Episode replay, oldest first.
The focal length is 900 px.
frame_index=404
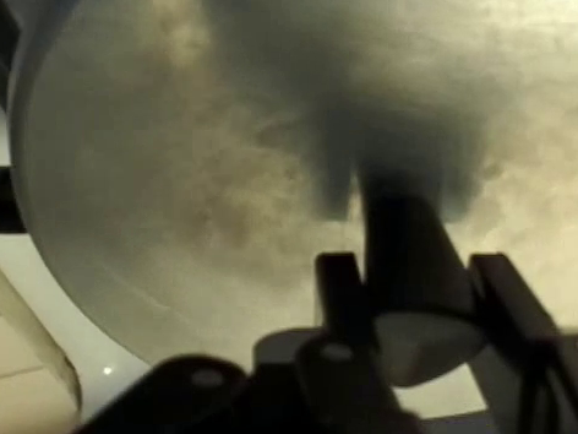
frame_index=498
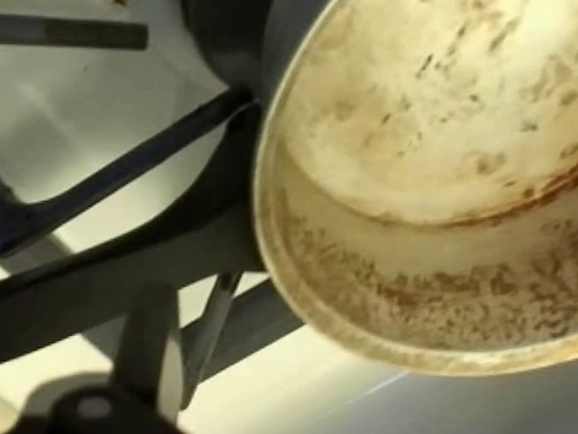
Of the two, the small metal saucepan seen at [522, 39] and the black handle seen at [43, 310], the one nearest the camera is the black handle.
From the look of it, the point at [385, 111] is 270 millimeters from the camera.
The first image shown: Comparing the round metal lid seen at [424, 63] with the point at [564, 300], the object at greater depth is the point at [564, 300].
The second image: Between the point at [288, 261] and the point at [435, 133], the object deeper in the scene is the point at [435, 133].
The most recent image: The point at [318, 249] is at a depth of 256 millimeters.
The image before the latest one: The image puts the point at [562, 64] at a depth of 156 millimeters.
